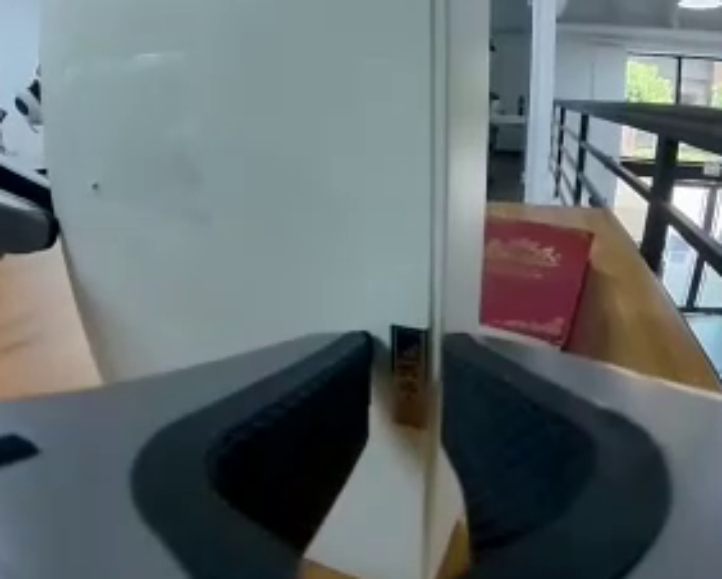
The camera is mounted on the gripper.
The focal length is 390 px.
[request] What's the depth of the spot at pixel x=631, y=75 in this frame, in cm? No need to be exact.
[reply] 416 cm
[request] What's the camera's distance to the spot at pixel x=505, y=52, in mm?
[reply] 4222 mm
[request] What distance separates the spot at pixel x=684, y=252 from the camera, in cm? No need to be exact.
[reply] 473 cm
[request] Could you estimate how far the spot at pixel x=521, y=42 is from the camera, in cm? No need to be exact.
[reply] 407 cm
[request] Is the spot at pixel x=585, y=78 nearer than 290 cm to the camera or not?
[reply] no
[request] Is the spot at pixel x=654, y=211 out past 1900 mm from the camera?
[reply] no
